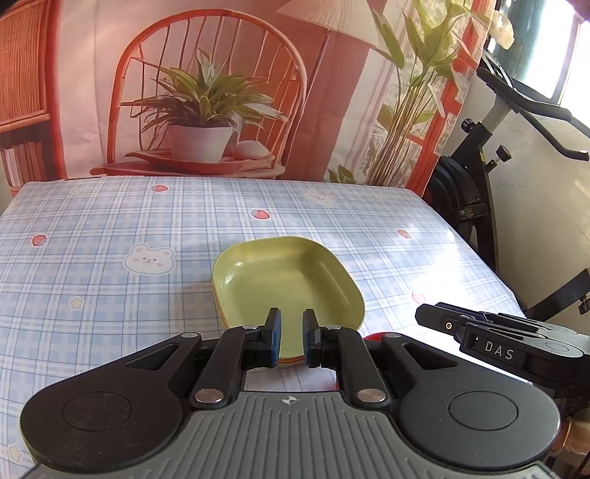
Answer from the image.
1. What depth would a depth sensor at the camera report for the stacked green plate at 284,284 (inches)? Number only.
13.3
2. What depth would a depth sensor at the camera report for the spot at pixel 503,101 (inches)? Number only.
23.1
3. What depth would a depth sensor at the camera report for the spot at pixel 80,133 (inches)? Number only.
16.7
4. What depth would a depth sensor at the camera report for the spot at pixel 237,289 (inches)? Number only.
12.1
5. What depth would a depth sensor at the camera report for the spot at pixel 347,290 (inches)? Number only.
12.2
6. What depth would a depth sensor at the camera report for the spot at pixel 330,179 (inches)? Number only.
29.3
